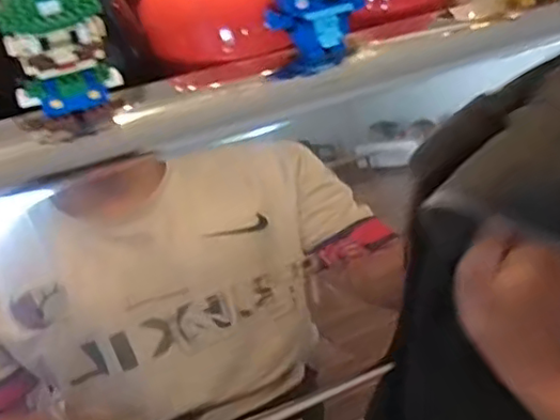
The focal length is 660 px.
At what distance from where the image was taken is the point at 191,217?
2.171 ft

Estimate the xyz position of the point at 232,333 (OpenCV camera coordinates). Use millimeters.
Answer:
(-49, 126, 683)

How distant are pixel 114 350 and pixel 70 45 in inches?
18.46

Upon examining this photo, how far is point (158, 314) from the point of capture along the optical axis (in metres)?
0.66

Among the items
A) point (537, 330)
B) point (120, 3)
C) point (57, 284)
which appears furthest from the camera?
point (57, 284)

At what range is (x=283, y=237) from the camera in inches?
26.27

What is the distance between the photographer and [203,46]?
34.3 centimetres

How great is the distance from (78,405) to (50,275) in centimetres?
16.1

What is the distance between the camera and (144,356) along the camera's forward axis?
0.67m

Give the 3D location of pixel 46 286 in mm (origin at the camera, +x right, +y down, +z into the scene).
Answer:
(-219, 72, 626)

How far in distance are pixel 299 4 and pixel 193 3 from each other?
72 millimetres

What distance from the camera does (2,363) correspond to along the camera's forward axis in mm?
659

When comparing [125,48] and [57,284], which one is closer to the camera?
[125,48]

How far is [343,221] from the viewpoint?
0.67 m

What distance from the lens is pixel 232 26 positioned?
345 mm

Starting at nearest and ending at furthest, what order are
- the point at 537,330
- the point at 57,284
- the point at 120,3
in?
the point at 120,3 → the point at 537,330 → the point at 57,284

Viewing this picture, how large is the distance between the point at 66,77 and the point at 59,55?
15mm

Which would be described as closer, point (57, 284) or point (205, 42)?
point (205, 42)

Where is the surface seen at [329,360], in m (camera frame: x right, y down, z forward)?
(0.071, 0.216, 0.964)

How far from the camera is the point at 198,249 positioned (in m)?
0.66

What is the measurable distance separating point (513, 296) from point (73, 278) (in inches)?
16.71

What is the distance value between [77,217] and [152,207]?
0.235 ft

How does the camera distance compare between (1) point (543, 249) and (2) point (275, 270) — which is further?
(2) point (275, 270)
